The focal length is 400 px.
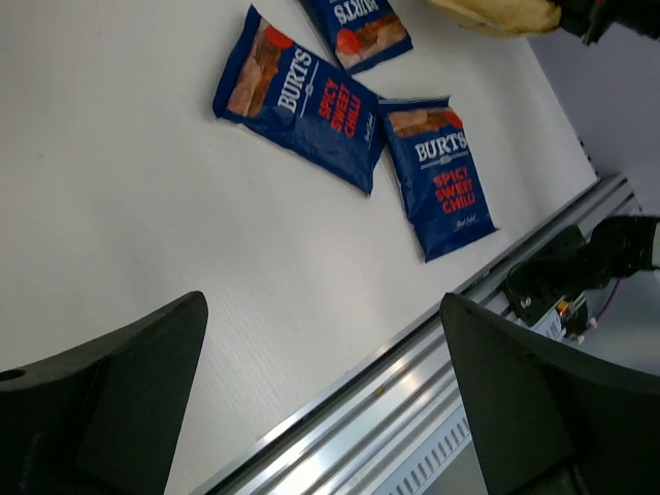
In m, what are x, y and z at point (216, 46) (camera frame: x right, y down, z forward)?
(-0.118, -0.209, 0.408)

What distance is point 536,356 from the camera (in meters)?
0.087

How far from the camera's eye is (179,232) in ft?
1.171

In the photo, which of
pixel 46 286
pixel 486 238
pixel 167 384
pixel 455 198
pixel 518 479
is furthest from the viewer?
pixel 486 238

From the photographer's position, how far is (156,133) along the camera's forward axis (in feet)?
1.196

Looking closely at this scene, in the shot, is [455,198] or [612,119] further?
[612,119]

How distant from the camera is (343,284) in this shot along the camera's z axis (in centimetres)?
42.2

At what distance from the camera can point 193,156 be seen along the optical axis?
1.232 ft

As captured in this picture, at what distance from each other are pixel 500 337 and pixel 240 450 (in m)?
0.312

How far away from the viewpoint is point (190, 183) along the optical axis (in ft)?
1.213

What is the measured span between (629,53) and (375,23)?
445mm

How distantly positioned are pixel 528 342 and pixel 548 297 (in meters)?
0.515

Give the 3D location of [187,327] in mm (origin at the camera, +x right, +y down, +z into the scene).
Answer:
(-46, 24, 127)

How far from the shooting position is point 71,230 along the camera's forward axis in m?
0.320

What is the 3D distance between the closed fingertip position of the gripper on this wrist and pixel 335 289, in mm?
268

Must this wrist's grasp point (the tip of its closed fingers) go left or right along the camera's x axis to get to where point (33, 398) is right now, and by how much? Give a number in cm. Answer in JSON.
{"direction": "left", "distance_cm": 4.4}

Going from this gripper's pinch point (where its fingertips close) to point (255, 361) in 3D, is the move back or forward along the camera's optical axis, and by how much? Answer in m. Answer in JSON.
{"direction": "forward", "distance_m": 0.216}

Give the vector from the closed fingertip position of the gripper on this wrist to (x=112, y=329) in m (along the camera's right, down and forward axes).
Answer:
(-0.173, 0.043, 0.171)

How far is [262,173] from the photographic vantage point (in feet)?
1.326

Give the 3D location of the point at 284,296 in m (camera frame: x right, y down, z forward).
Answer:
(-0.046, 0.044, 0.390)

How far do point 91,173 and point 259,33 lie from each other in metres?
0.215

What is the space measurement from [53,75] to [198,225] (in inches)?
6.75

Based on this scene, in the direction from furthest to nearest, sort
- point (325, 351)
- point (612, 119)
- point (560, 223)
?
point (612, 119)
point (560, 223)
point (325, 351)

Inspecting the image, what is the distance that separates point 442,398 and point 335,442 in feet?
0.453

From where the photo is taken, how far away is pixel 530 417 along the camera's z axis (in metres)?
0.086

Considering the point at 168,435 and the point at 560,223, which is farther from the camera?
the point at 560,223

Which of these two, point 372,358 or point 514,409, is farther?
point 372,358
